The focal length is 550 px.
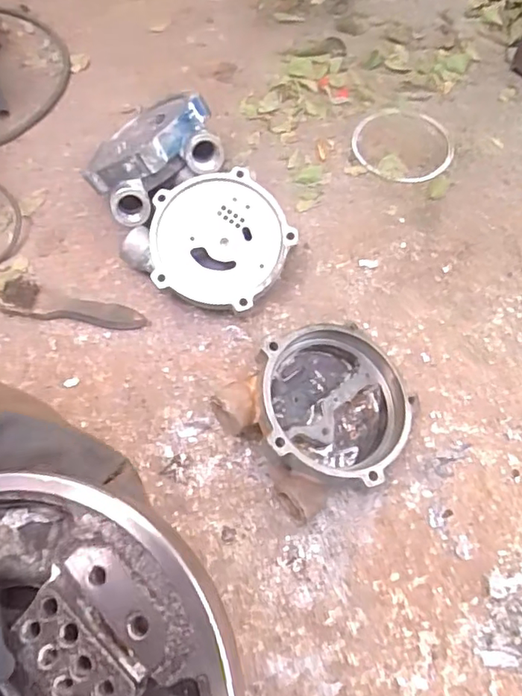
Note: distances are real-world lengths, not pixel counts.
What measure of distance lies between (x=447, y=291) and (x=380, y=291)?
8.5 centimetres

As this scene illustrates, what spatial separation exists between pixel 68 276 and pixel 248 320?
248mm

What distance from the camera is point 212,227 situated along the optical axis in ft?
2.19

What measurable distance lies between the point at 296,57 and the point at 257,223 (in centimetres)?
40.6

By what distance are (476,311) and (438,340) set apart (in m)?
0.07

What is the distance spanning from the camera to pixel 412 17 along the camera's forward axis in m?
0.94

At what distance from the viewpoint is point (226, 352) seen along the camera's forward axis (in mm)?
666

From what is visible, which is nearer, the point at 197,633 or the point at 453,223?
the point at 197,633

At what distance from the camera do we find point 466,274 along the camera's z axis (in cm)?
71.5

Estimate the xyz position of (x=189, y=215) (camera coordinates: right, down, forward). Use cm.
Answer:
(-8.6, -16.1, 66.7)

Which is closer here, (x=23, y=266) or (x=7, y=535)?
(x=7, y=535)

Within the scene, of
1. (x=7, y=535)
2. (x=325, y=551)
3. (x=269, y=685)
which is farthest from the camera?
(x=325, y=551)

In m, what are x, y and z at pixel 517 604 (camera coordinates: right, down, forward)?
(0.249, 0.249, 0.532)

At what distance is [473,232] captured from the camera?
2.445ft

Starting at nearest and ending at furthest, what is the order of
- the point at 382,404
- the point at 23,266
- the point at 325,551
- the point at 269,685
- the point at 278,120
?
the point at 269,685 → the point at 325,551 → the point at 382,404 → the point at 23,266 → the point at 278,120

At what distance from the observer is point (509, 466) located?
1.973 feet

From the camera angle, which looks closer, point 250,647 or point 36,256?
point 250,647

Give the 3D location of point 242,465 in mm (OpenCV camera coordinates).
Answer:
(-20, 130, 607)

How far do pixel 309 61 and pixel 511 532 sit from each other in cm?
75.9

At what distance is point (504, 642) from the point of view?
0.52 metres

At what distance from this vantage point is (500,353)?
665mm

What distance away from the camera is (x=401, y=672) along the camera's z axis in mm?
516

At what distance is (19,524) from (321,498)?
0.40 metres
